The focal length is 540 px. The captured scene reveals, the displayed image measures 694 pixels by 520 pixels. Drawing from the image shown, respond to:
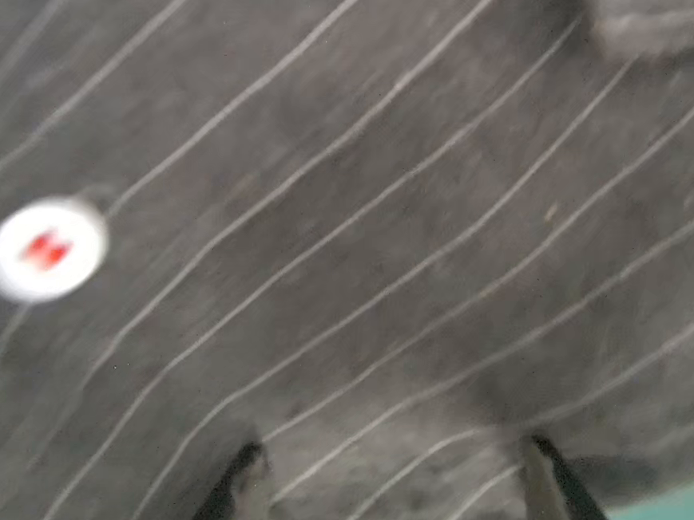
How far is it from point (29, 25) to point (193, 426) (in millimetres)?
70

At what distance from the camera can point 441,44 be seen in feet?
0.265

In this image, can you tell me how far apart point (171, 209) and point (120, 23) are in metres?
0.028

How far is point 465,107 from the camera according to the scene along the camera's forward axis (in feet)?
0.280

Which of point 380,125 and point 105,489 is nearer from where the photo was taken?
point 380,125

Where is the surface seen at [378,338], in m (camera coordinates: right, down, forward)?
(0.007, 0.013, 0.105)

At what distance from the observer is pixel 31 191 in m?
0.085

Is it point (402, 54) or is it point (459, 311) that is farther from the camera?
point (459, 311)

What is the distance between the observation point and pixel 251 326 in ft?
0.339

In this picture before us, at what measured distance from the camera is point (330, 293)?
10.2 cm

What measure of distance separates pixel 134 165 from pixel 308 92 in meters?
0.029

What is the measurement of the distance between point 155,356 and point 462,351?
0.057m

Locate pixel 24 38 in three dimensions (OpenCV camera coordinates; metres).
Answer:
(-0.045, -0.030, 0.076)

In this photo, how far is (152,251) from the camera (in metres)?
0.094

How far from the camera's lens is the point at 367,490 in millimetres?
115

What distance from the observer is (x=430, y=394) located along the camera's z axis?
109mm

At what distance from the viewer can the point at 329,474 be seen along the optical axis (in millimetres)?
113

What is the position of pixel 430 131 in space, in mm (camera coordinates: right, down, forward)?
(14, -20, 87)

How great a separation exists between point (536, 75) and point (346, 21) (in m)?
0.032

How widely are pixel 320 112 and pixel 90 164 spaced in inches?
1.41
